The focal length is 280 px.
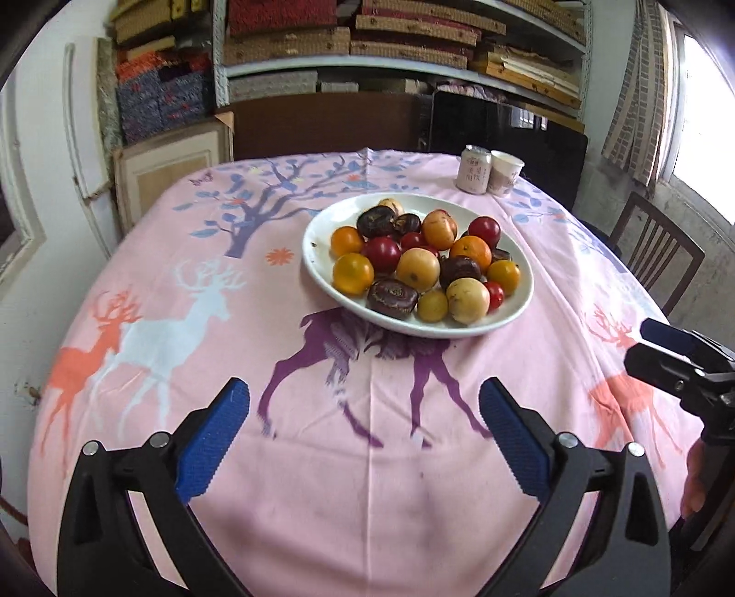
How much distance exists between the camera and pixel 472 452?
17.3cm

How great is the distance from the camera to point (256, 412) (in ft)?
0.623

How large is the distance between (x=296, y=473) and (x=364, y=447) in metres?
0.051

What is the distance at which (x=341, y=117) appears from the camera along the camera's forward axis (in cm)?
102.4

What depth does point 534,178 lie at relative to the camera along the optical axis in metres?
1.175

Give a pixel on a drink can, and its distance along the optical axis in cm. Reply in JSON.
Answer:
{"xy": [473, 168], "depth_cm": 47.3}

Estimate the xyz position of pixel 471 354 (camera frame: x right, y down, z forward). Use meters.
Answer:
(0.097, 0.046, 0.238)

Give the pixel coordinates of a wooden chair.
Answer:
(657, 257)

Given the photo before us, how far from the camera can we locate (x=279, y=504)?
0.142 meters

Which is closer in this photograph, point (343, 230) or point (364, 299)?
point (364, 299)

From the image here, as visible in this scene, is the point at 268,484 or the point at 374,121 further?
the point at 374,121

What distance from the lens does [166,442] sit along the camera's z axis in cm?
6.1

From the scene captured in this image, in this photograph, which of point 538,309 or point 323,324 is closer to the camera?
point 323,324

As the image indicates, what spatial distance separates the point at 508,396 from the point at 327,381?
0.152 meters

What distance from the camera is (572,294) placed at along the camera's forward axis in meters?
0.296

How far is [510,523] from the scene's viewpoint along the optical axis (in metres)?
0.128

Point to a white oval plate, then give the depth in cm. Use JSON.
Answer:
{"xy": [316, 229], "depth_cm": 31.4}

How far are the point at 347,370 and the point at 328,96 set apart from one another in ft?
3.913

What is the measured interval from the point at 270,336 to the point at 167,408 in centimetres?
11.4

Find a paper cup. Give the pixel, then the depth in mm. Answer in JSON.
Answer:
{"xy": [506, 172], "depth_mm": 469}

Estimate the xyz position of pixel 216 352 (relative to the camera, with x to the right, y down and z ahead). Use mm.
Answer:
(-130, 44, 223)
